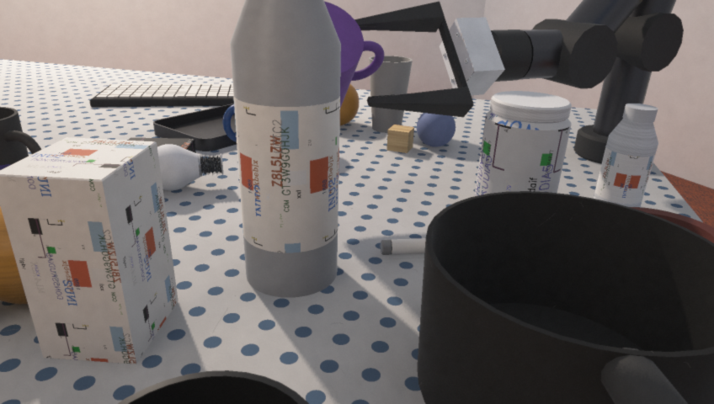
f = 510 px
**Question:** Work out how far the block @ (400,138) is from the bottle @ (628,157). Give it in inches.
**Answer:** 11.6in

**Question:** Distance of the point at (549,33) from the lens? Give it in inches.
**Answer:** 22.8in

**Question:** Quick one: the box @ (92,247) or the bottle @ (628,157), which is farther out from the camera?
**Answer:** the bottle

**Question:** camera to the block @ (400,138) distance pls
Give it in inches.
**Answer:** 28.3in

